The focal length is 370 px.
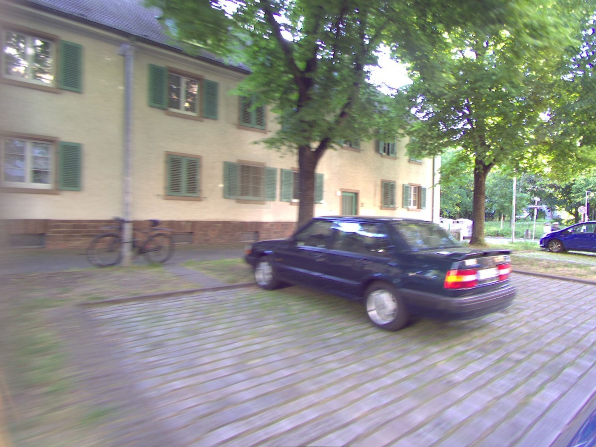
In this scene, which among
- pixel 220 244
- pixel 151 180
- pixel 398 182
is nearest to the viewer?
pixel 151 180

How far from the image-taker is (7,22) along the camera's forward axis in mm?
1375

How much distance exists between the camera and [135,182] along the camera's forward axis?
12.2 m

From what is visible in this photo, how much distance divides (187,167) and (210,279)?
23.1 feet

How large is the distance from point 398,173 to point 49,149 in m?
16.1

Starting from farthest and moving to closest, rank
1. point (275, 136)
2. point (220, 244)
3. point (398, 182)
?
point (398, 182) > point (220, 244) > point (275, 136)

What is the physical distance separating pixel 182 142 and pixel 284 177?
447 cm

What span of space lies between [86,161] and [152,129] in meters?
2.23

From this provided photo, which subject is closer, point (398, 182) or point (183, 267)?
point (183, 267)

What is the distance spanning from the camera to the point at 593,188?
3935 cm

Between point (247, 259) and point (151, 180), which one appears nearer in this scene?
point (247, 259)

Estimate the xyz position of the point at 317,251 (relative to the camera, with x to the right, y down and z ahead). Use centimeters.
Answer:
(31, 41, 573)

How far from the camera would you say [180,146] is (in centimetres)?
1306

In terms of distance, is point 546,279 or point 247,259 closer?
point 247,259

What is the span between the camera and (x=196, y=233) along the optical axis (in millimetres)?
13484

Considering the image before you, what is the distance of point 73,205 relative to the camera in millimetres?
11175

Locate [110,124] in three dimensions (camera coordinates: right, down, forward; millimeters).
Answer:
(-5809, -2963, 11757)

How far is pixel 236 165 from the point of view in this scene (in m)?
14.3

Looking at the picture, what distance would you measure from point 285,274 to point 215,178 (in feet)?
27.3

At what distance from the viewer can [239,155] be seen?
570 inches

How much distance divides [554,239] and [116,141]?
1817cm

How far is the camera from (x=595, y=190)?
42.1 metres

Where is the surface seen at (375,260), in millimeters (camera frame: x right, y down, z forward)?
(1012, 462, 4802)
